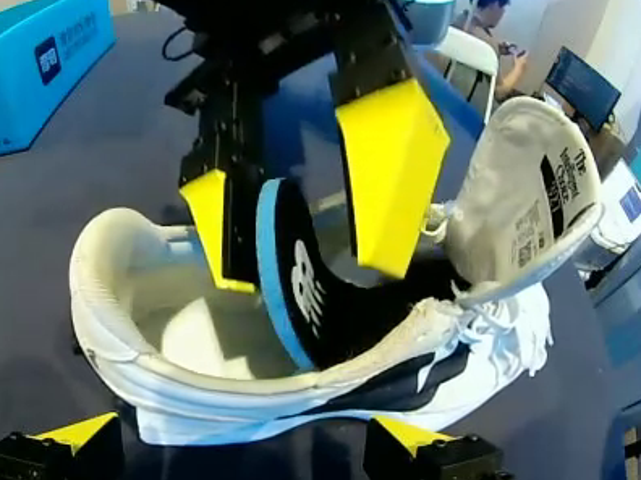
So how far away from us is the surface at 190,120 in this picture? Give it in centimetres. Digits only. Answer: 33.3
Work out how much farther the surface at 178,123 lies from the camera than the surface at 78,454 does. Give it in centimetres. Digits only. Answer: 27.3
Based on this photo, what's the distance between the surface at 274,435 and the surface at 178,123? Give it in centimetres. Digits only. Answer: 31.0
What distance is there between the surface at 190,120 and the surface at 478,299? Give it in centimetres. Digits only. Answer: 33.0
